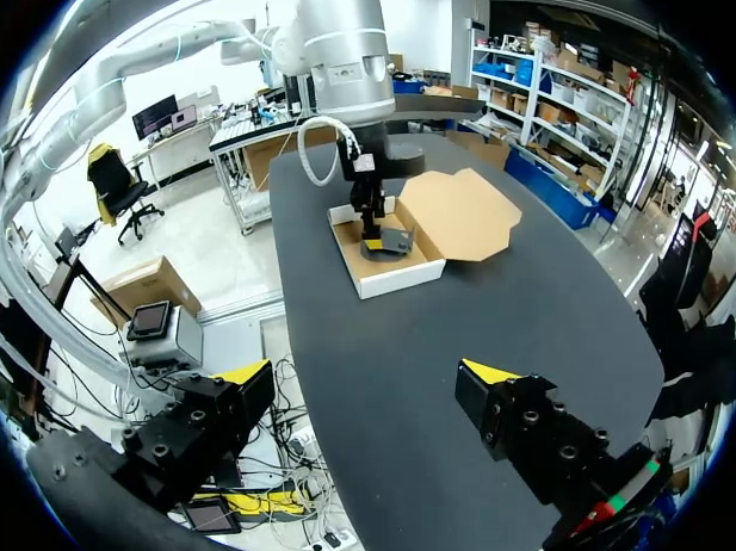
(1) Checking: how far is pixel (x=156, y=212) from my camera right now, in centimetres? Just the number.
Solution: 204
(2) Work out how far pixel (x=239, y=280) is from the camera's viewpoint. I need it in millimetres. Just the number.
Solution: 1407
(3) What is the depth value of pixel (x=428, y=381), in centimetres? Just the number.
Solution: 30
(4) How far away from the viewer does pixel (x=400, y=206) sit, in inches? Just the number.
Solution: 20
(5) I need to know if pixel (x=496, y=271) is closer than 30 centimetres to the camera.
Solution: No
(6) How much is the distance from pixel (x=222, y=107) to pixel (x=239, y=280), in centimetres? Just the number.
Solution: 226
